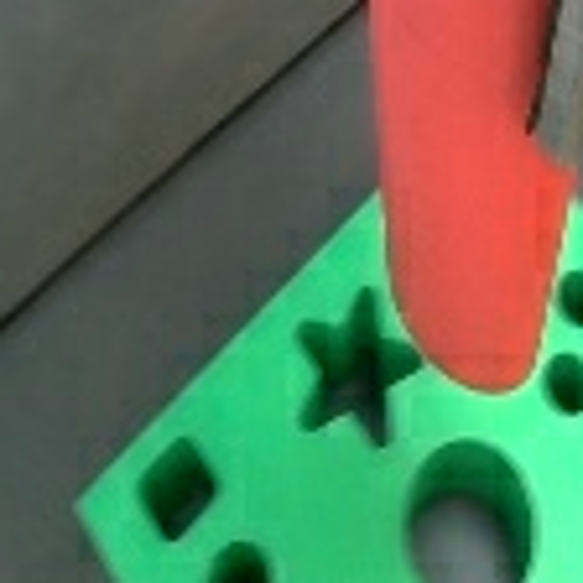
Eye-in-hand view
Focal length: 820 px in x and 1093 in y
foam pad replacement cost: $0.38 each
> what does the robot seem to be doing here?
Possibly a shape-sorting or insertion task.
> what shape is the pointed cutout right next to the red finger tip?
A five-pointed star.
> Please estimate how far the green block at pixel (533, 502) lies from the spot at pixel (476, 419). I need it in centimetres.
3.4 centimetres.
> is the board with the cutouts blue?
No, it's green.
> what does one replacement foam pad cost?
Each replacement foam pad costs $0.38.
